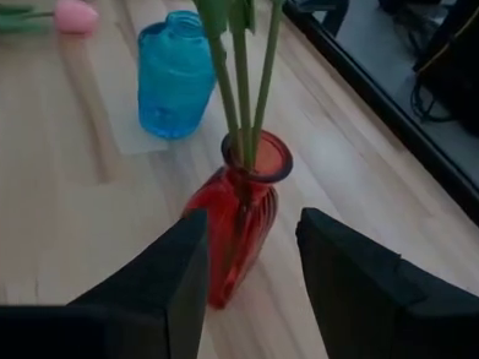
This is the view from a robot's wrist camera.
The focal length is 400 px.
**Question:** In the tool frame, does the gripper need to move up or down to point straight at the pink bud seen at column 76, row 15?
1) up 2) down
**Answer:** 1

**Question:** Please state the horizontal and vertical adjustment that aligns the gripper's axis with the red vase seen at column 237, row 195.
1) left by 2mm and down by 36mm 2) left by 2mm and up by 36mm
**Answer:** 1

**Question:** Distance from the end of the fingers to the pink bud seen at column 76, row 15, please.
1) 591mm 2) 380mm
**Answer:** 2

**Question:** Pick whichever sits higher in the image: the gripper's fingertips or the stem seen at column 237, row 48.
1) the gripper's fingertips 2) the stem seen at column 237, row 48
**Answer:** 2

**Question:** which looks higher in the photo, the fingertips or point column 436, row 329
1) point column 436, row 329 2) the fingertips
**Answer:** 2

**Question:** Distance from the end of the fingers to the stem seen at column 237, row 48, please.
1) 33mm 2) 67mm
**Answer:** 2

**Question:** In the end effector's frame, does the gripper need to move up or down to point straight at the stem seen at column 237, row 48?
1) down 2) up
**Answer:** 2

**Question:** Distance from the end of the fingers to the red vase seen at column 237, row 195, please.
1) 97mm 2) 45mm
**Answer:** 1

